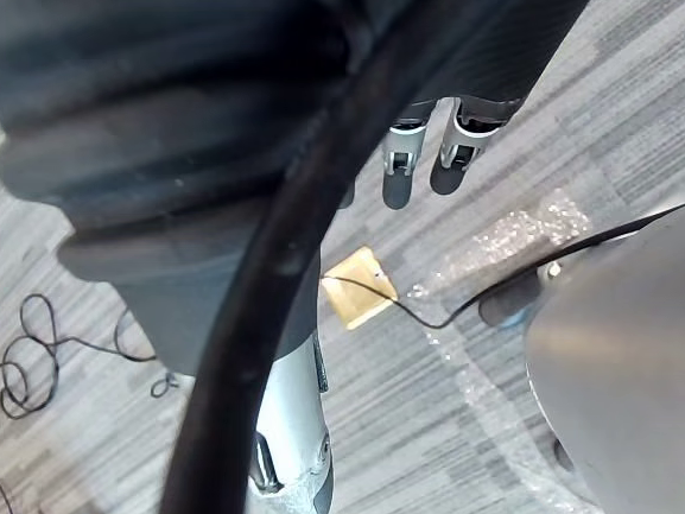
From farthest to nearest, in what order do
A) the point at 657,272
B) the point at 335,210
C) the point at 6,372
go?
the point at 6,372 → the point at 657,272 → the point at 335,210

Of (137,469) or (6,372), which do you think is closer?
(137,469)

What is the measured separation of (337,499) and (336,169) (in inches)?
28.65

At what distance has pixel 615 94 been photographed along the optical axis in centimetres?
56.4

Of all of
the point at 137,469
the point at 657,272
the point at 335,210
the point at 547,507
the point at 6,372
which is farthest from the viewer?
the point at 6,372

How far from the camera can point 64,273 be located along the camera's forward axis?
898mm

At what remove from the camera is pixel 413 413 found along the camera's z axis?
2.001 ft

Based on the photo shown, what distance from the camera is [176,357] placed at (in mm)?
78

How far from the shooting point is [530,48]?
0.078m

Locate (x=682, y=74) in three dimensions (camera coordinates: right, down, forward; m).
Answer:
(0.495, -0.266, 0.540)

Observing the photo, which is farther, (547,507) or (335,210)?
(547,507)

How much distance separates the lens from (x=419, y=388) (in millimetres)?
612

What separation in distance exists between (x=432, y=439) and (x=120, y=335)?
72.0 cm

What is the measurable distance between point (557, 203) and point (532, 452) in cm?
39.4

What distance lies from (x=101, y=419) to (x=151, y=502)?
22.8 cm

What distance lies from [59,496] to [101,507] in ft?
0.487

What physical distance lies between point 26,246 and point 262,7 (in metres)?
1.236

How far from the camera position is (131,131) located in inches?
2.14

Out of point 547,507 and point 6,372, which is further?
point 6,372

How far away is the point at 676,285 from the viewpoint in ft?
0.332

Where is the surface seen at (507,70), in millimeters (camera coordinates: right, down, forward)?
(36, -41, 83)

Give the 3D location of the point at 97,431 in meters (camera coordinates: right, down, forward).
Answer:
(-0.584, 0.417, 0.822)

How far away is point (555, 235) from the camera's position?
0.575 metres
